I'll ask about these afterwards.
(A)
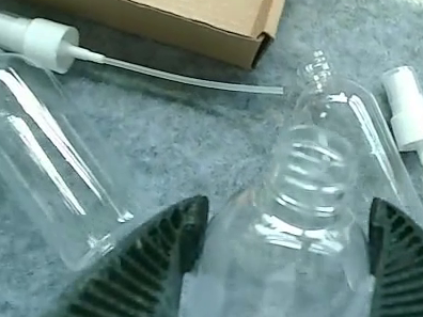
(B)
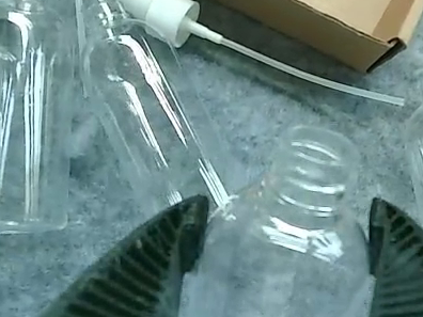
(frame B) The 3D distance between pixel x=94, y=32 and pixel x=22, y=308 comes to 12.6 cm.
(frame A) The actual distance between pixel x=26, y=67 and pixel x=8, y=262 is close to 9.2 cm.
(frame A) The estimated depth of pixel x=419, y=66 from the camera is 26.2 cm.
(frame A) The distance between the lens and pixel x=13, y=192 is 23.1 cm.
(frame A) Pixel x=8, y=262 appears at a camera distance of 22.4 cm.
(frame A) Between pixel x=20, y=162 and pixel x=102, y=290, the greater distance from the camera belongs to pixel x=20, y=162.
